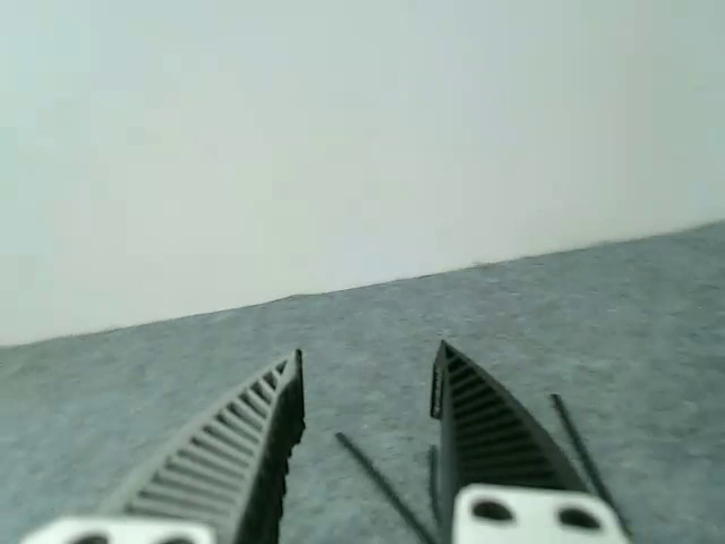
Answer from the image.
Depth check: is the surface at x=489, y=214 in front of the surface at x=663, y=379 from the camera's point of view? Write 1 for yes and 0 for no. 0
Would you say the surface at x=699, y=416 or the surface at x=57, y=348 is farther from the camera? the surface at x=57, y=348
Where along the depth axis is the surface at x=80, y=47, counting from the camera? 40.5 cm
What is the distance between the camera and the surface at x=64, y=222? 47.3 cm
Say the depth of the surface at x=480, y=198. 47.3 cm
need distance the surface at x=80, y=47 to the surface at x=480, y=198 35.7 cm
